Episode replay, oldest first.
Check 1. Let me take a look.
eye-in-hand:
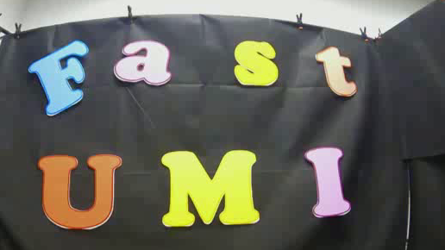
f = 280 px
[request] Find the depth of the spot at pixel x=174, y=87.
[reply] Roughly 992mm from the viewpoint.
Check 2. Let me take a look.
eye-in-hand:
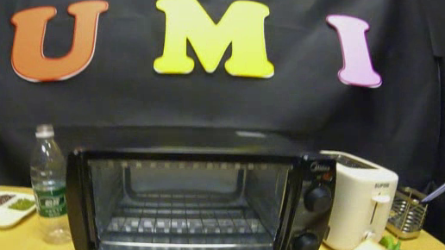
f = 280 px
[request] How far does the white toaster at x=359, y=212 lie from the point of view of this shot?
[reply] Close to 371mm.
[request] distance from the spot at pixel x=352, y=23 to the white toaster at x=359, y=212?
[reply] 724mm
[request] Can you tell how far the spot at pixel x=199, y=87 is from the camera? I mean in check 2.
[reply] It's roughly 733mm from the lens.
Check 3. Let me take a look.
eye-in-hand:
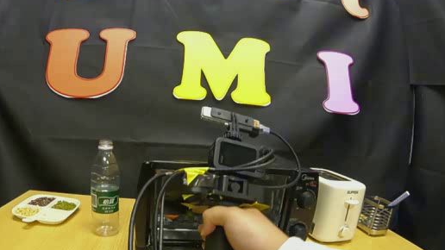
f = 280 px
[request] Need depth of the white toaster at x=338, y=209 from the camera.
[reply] Maybe 526mm.
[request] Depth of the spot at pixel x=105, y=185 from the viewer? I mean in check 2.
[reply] Its depth is about 351mm.
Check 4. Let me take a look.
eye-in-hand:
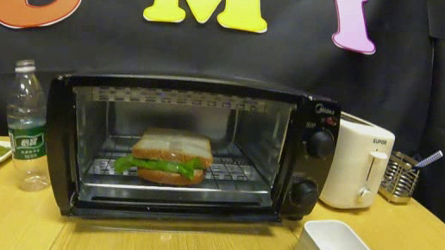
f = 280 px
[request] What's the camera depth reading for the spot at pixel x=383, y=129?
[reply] Depth: 414mm.
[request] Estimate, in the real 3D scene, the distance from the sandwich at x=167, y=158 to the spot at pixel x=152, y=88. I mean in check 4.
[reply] It comes to 106mm.
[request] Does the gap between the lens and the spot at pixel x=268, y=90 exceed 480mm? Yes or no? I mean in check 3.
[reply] Yes
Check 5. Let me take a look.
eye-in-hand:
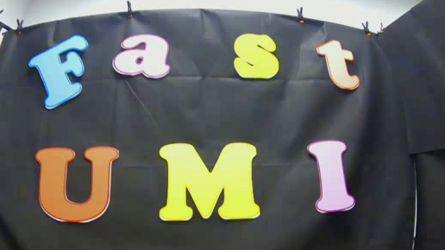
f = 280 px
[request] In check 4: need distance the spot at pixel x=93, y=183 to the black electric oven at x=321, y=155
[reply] Roughly 273mm in a straight line.
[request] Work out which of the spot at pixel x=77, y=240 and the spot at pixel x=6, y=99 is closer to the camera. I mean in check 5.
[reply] the spot at pixel x=77, y=240
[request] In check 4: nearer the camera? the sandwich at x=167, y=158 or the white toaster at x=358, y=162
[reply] The sandwich sits closer.
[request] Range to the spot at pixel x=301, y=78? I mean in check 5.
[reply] Its depth is about 1063mm.
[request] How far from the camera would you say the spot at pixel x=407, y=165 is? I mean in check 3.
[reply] It's roughly 952mm from the lens.
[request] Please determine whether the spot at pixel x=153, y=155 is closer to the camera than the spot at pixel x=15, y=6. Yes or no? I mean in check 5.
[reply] Yes
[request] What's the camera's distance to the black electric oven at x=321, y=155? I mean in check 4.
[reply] Estimated at 306mm.
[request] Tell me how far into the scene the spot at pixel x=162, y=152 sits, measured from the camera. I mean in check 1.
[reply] The camera is 901mm from the spot at pixel x=162, y=152.
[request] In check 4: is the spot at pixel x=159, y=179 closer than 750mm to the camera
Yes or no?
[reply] Yes
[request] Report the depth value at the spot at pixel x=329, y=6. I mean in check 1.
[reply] Depth: 1405mm.
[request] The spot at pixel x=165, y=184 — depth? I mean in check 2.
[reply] 529mm from the camera.
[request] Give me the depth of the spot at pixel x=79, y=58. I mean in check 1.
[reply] The spot at pixel x=79, y=58 sits about 971mm away.
